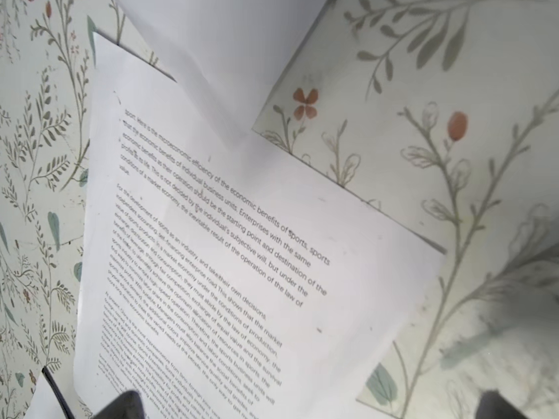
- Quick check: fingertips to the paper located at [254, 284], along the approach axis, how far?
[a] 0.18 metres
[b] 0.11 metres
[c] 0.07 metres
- c
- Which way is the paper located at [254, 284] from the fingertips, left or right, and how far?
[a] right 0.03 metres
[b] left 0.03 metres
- b
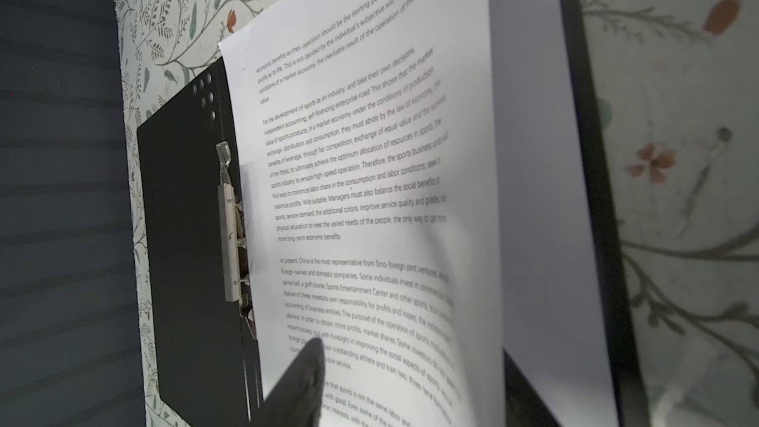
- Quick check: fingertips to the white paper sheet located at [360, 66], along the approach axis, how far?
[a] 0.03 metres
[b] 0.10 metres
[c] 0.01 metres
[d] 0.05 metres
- b
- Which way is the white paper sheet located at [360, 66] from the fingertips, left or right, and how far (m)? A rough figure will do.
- left 0.02 metres
